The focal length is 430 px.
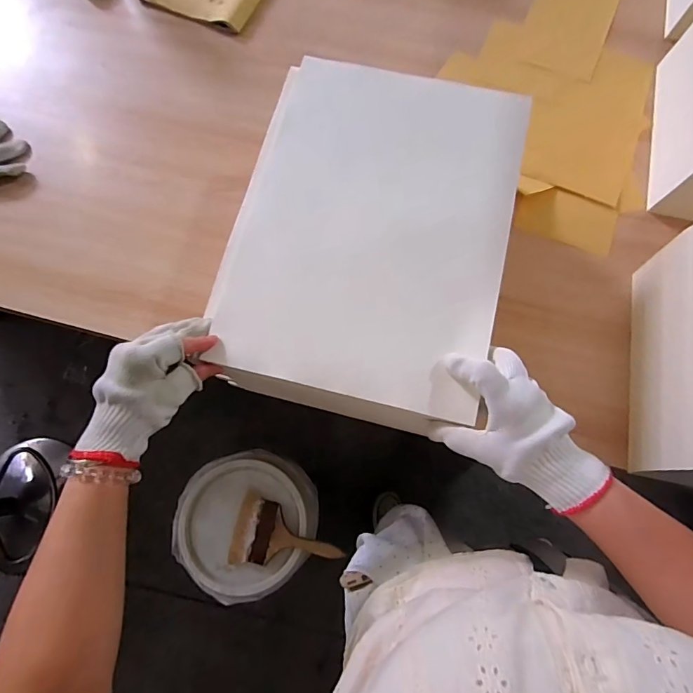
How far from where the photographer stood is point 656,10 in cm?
74.0

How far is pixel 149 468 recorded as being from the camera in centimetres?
132.0

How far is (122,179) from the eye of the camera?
0.640m

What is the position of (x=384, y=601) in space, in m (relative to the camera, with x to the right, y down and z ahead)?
(0.036, 0.245, 0.406)

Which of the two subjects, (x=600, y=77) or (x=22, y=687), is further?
(x=600, y=77)

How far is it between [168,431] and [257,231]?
1103 millimetres

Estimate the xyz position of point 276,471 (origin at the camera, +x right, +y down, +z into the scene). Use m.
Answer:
(-0.141, 0.252, 0.857)

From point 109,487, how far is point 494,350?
356mm

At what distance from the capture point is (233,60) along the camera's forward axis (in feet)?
2.282

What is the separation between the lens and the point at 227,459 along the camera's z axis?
87.7 cm

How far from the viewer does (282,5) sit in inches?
28.24

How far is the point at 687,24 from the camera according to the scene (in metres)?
0.662

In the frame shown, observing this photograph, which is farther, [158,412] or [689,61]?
[689,61]

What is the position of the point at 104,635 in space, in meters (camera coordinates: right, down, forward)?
(-0.184, 0.220, 0.319)

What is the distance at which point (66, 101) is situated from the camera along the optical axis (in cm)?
67.8

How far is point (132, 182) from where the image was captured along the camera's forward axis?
640 mm

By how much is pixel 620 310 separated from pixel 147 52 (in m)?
0.826

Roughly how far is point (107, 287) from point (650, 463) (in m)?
0.705

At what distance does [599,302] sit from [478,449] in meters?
0.336

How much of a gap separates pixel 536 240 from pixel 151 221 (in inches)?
21.71

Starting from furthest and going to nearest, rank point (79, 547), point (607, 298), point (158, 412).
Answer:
1. point (607, 298)
2. point (158, 412)
3. point (79, 547)

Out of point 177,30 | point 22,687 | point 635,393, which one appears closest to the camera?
point 22,687

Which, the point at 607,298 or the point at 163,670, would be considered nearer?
the point at 607,298
